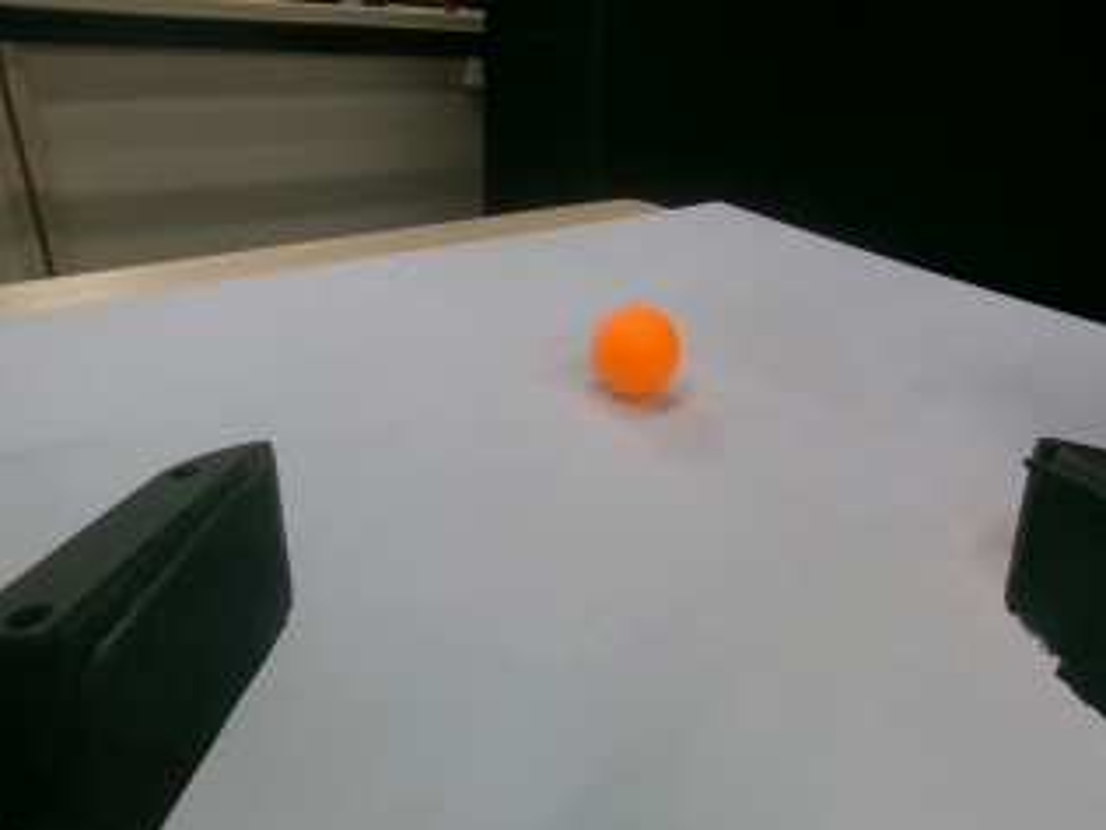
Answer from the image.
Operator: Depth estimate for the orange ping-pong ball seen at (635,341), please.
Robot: 32.7 cm
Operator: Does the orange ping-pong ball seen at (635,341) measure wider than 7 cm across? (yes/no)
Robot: no
